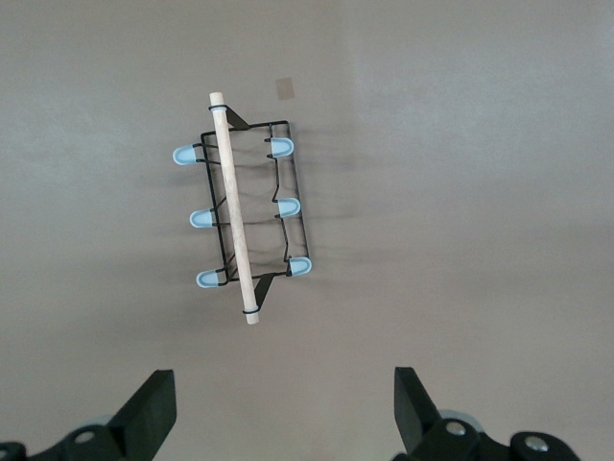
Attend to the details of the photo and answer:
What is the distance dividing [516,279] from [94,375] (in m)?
0.705

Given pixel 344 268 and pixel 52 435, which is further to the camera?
pixel 52 435

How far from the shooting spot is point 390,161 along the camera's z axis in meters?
0.559

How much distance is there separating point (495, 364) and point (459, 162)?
33.6 cm

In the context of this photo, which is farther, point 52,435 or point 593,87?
point 52,435

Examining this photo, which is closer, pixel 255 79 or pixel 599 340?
pixel 255 79

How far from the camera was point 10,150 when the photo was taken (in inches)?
21.90

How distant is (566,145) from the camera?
55.5 centimetres

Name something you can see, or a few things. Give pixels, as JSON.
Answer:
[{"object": "black cup holder", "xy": [246, 220]}]

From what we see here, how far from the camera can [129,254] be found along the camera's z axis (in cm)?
58.1

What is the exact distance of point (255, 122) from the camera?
551 mm

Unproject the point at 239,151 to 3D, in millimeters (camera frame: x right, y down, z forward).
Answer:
(-106, -125, 558)

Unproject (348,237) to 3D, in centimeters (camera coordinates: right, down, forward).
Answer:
(6.0, 0.5, 57.7)

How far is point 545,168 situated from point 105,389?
0.789 m

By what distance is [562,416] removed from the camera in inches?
24.52

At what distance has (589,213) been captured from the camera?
1.872ft

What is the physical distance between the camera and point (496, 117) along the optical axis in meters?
0.549

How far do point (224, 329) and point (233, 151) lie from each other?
28.3 centimetres
